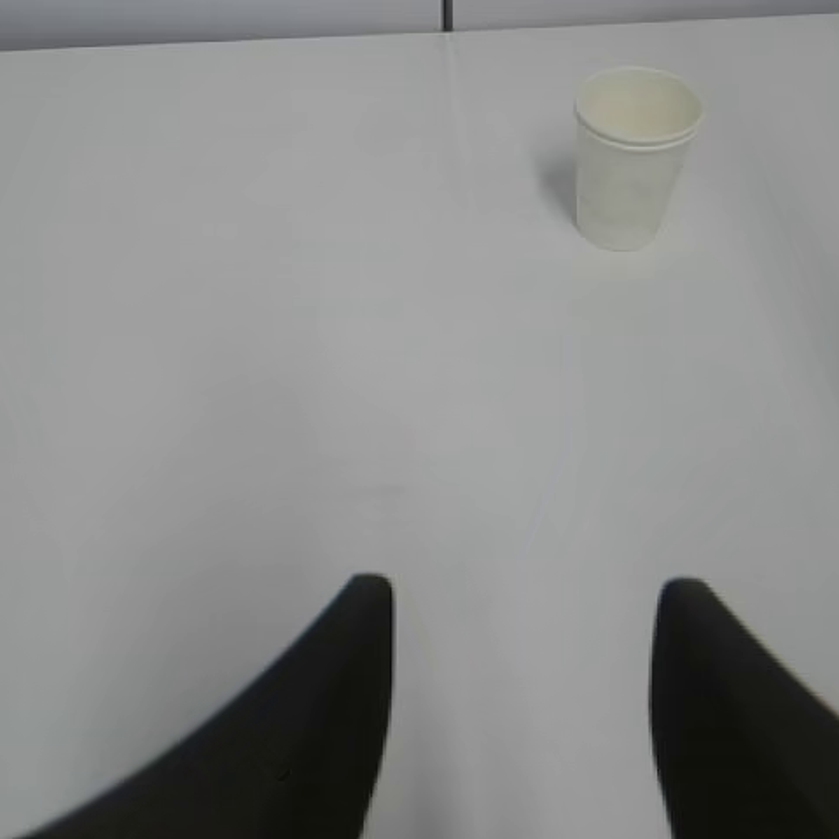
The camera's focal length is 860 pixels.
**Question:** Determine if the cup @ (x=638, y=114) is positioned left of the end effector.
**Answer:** No.

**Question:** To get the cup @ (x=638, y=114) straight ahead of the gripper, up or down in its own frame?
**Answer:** Up.

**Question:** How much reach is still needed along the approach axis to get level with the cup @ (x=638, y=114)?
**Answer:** 43.1 cm.

